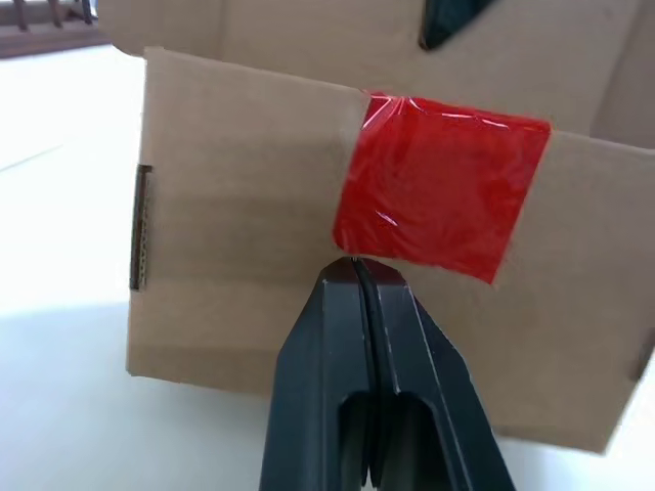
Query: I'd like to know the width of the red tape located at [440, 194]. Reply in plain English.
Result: Width-wise, the red tape located at [440, 194] comes in at 0.041 m.
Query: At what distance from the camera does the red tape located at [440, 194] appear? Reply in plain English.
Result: Relative to the camera, the red tape located at [440, 194] sits at a depth of 0.094 m.
